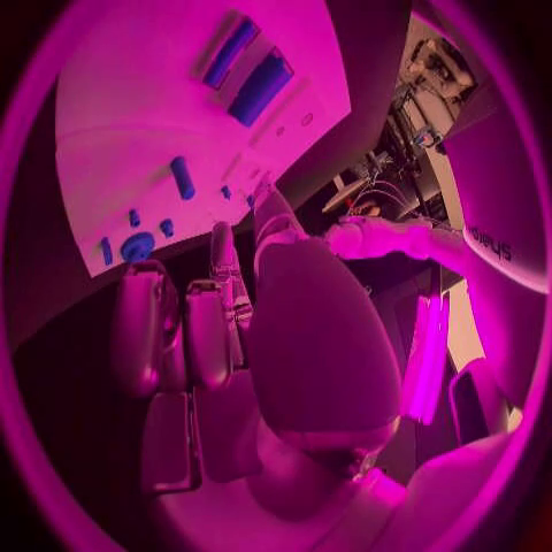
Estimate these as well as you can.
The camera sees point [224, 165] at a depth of 8 inches.
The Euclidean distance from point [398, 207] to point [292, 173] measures 52 inches.
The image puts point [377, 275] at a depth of 92 inches.
